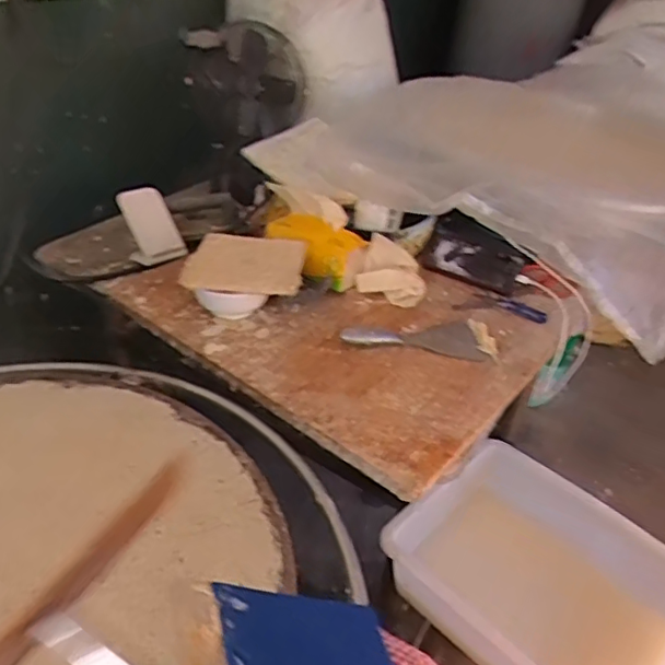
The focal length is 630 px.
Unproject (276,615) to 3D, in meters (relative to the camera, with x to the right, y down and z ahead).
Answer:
(-0.033, 0.165, 0.368)

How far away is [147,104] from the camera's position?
47.11 inches

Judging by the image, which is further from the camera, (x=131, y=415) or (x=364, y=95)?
(x=364, y=95)

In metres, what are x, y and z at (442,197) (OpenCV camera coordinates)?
(0.176, -0.216, 1.006)

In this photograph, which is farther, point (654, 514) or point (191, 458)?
point (654, 514)

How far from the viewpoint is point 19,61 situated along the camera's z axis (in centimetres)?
96.8

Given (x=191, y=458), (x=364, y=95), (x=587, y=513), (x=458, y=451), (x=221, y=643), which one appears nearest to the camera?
(x=221, y=643)

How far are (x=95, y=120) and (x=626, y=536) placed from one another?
113.3cm

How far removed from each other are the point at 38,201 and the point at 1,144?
0.114 meters

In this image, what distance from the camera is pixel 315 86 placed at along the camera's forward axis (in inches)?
52.28

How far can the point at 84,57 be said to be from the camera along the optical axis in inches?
42.68

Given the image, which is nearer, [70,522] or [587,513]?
[70,522]

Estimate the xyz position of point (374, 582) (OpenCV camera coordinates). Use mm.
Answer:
(89, 526, 1324)

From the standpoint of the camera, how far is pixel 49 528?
23.46 inches

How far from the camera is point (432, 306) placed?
1008 millimetres

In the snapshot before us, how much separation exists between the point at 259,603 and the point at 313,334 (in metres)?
0.580

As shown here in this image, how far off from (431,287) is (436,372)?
22.0 cm

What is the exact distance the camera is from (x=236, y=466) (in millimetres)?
676

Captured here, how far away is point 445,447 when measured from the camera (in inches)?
29.66

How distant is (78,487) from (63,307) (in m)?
0.710

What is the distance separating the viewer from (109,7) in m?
1.043

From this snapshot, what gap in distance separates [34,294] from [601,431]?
1.369 metres

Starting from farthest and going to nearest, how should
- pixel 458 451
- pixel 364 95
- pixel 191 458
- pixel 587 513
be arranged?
pixel 364 95
pixel 587 513
pixel 458 451
pixel 191 458
